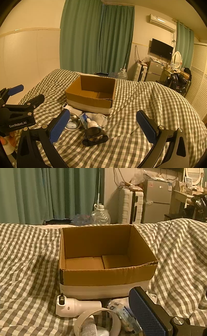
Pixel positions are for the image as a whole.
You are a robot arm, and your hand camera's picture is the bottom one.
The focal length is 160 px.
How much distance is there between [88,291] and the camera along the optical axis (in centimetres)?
33.3

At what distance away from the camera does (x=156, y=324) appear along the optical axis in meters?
0.079

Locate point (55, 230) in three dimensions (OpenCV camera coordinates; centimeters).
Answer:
(-19.1, -8.4, 60.6)

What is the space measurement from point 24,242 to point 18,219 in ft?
3.368

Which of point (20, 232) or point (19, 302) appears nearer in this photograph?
point (19, 302)

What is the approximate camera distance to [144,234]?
62.7 centimetres

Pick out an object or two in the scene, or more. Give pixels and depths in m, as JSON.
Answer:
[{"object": "small white case", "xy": [101, 335], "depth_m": 0.273}]

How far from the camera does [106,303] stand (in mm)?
356

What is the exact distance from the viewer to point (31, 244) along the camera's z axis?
1.713 ft

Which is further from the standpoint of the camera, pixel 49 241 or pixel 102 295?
pixel 49 241

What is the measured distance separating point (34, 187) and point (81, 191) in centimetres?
81.6

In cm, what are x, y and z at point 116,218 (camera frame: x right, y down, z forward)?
(22.2, -52.5, 249.7)

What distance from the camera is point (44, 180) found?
6.712ft

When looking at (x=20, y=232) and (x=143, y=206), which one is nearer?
(x=20, y=232)

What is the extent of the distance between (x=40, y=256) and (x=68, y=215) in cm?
210.9

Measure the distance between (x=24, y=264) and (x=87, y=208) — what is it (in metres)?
2.144

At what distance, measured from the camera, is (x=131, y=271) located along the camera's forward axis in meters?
0.326

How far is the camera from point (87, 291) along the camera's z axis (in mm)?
332
